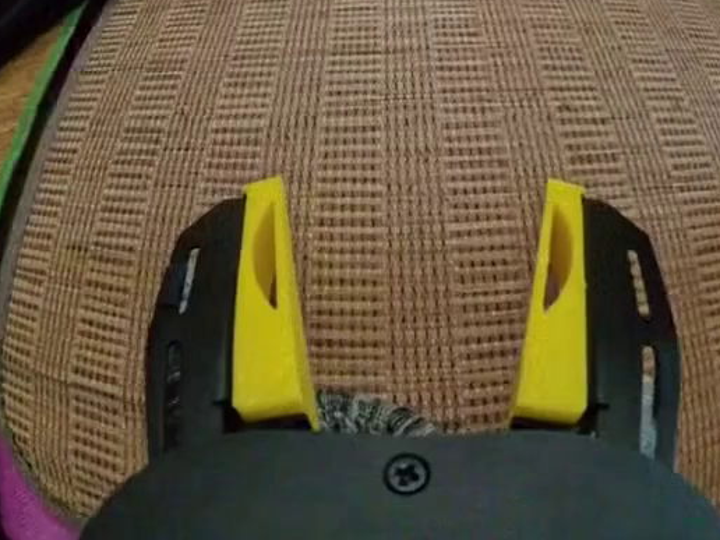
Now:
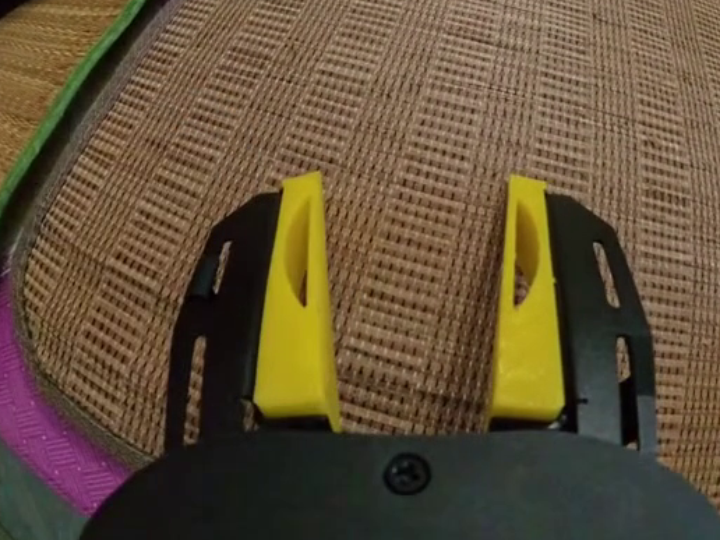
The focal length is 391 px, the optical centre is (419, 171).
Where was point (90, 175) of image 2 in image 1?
[27, 296]
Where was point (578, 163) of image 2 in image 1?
[493, 151]
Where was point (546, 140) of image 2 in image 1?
[455, 136]
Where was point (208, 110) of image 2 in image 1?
[117, 200]
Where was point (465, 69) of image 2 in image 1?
[357, 86]
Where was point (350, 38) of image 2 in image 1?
[237, 87]
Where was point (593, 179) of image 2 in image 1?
[513, 163]
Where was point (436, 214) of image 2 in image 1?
[361, 245]
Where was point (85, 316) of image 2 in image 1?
[68, 435]
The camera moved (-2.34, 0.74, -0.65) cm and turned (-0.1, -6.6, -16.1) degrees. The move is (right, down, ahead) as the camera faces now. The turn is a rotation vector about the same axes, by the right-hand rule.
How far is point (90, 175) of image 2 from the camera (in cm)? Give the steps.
In image 1: (27, 296)
Lens distortion: too large to triangulate
Depth by eye ≈ 18.5 cm
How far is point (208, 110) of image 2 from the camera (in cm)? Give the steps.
In image 1: (117, 200)
Lens distortion: too large to triangulate
Depth by eye ≈ 21.0 cm
